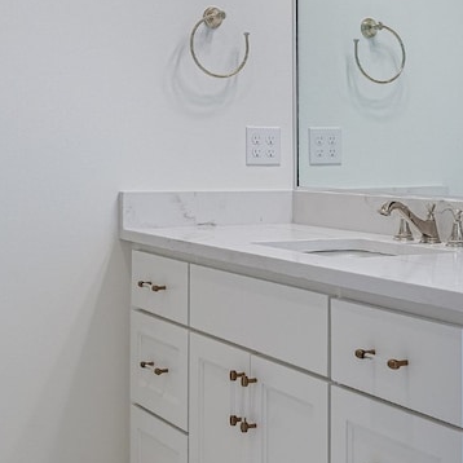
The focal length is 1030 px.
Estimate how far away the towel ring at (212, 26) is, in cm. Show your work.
Endpoints: (219, 8), (219, 81)
Physical span ≈ 19.7 cm
Span in the image = 81 − 8 = 73 px
Distance = focal length × physical span ÷ span in the image = 1030 × 19.7 ÷ 73 = 278.0 cm
